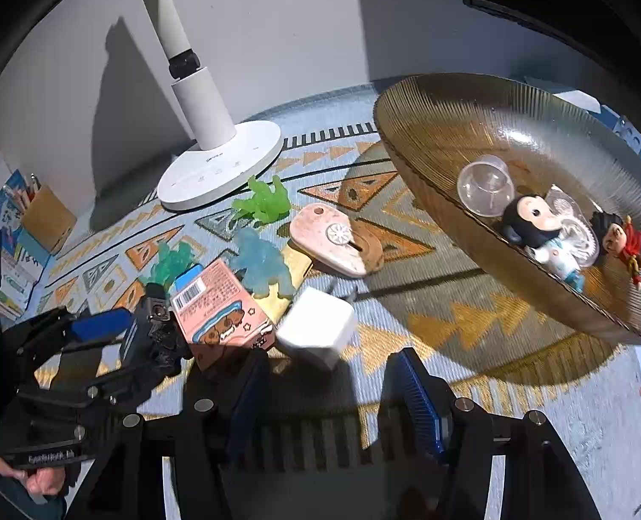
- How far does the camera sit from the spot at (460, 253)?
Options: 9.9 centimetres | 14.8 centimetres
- 14.8 centimetres
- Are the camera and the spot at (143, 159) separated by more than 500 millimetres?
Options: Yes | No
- No
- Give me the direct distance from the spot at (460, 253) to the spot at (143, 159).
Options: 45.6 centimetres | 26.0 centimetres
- 45.6 centimetres
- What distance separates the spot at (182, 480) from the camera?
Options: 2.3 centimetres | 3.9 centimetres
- 3.9 centimetres
